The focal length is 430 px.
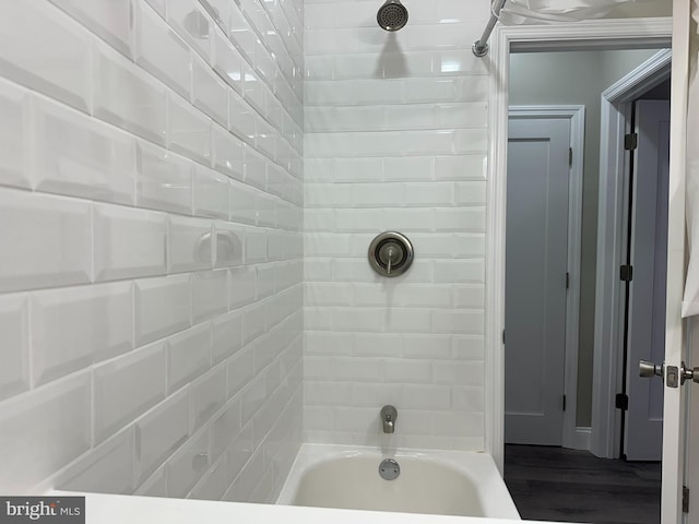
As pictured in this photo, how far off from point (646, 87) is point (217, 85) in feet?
8.32

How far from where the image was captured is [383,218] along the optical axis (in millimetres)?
1658

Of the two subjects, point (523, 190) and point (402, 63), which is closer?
point (402, 63)

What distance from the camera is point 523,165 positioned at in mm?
2766

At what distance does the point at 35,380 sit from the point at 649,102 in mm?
3238

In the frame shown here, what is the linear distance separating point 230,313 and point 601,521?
2.28 m

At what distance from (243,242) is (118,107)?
0.47m

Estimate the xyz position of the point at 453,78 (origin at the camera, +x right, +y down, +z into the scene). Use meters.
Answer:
(0.39, -0.68, 1.61)

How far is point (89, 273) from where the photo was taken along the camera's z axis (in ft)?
1.60

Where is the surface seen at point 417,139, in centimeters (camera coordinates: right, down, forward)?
(26, -46, 163)

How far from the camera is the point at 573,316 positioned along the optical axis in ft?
9.09

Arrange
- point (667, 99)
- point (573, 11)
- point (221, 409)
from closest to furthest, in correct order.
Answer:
point (221, 409) → point (573, 11) → point (667, 99)

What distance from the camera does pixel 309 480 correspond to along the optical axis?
1562mm

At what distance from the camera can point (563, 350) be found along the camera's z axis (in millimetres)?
2805

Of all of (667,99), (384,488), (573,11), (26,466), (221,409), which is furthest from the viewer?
(667,99)

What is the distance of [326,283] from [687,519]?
1379 mm

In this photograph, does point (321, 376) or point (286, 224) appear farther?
point (321, 376)

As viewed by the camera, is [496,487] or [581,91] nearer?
[496,487]

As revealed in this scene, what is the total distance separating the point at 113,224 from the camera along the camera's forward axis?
0.53m

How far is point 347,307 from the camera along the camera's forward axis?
1690 millimetres

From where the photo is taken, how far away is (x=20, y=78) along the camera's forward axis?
39 centimetres

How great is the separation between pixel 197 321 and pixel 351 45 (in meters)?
1.31

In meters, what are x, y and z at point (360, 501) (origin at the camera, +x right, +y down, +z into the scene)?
(0.04, 0.90, 1.62)
